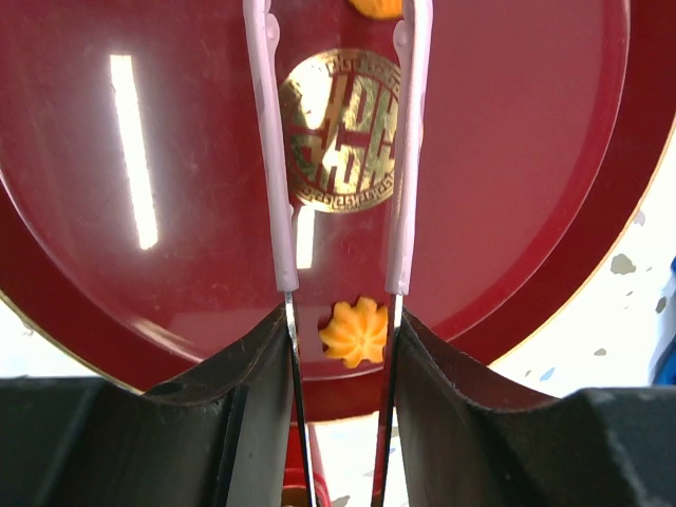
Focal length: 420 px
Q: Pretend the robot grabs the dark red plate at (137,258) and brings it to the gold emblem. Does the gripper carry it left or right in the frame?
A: right
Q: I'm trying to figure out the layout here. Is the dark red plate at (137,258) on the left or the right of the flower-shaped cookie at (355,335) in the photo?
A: left
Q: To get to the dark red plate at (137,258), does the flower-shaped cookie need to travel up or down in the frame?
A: up
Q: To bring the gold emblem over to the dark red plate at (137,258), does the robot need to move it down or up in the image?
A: down
